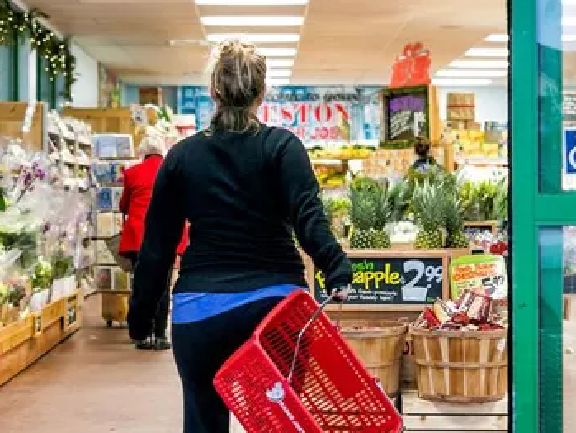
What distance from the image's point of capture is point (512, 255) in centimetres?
338

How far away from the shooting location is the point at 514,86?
3.34 m

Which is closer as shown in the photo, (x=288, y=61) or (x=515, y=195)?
(x=515, y=195)

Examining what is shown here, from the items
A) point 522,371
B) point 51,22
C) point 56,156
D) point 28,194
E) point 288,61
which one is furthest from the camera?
point 288,61

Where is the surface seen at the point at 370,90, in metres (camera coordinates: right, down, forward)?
(1.62, -2.50, 26.06)

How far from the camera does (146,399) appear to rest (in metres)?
7.35

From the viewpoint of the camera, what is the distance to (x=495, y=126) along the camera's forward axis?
24818 millimetres

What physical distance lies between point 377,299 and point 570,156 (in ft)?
9.10

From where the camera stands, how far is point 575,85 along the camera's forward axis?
3.41 metres

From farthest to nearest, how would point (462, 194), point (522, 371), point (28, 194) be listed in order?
point (28, 194), point (462, 194), point (522, 371)

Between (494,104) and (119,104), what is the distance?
9.37 meters

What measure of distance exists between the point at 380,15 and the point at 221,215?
1169cm

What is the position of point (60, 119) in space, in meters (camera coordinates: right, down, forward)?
(-1.96, -0.83, 11.10)

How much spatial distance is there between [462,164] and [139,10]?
4.12 metres

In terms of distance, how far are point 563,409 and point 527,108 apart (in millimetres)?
785

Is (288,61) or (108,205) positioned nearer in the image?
(108,205)

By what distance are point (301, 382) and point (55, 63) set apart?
1233cm

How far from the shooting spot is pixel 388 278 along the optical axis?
611 cm

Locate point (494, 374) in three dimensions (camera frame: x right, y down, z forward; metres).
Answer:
(0.87, 0.67, 5.62)

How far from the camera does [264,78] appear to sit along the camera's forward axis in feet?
13.0

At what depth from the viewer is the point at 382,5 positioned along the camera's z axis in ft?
47.2

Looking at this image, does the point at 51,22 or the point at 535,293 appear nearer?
the point at 535,293

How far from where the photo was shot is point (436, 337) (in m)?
5.61
